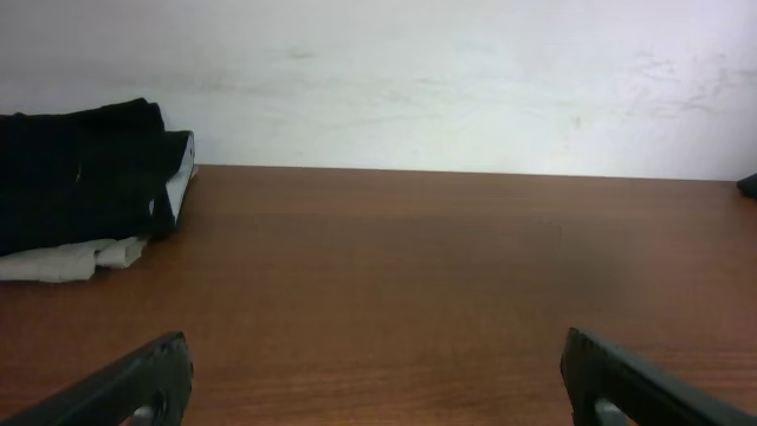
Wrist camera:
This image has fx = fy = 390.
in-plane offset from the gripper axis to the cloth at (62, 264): 28.5 centimetres left, 11.8 centimetres down
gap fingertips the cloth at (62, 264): 37.6 centimetres
